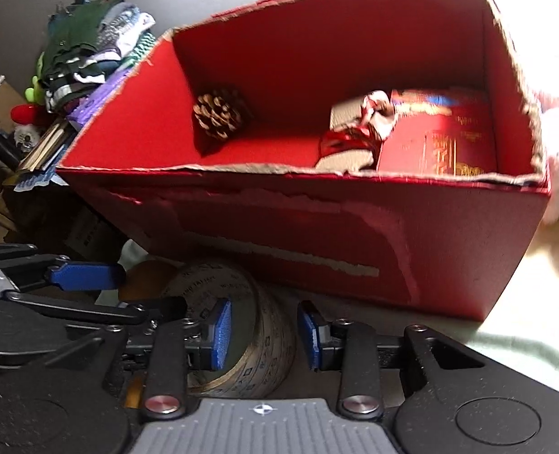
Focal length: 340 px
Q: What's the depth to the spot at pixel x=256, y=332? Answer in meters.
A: Roughly 0.170 meters.
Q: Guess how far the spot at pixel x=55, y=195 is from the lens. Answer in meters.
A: Roughly 1.028 meters.
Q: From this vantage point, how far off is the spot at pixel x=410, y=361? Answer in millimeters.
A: Roughly 81 millimeters.
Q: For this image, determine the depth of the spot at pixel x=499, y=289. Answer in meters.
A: Roughly 0.137 meters.
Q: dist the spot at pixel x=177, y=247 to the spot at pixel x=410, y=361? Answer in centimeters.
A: Roughly 19.7 centimeters.
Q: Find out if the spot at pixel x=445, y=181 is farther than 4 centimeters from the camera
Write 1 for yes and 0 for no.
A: 1
